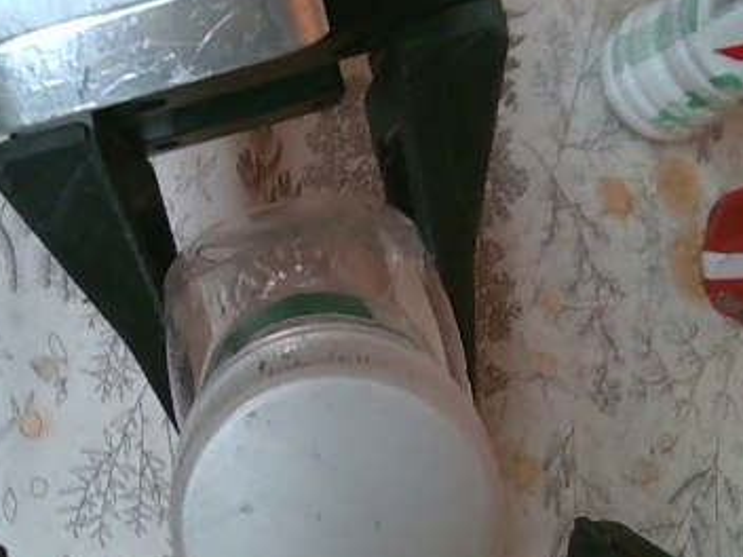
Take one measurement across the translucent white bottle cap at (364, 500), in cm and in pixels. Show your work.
Real span ≈ 3.7 cm
Endpoints: (174, 500), (497, 500)
Span in pixels = 497 - 174 = 323 px
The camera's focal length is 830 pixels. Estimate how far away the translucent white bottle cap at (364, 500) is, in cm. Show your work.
Depth = focal length * real span / span in pixels = 830 * 3.7 / 323 = 9.5 cm
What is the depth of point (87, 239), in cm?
15.0
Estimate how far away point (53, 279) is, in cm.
30.5
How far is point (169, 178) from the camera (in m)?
0.325
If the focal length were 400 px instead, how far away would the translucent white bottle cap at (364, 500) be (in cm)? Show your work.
Depth = focal length * real span / span in pixels = 400 * 3.7 / 323 = 4.6 cm
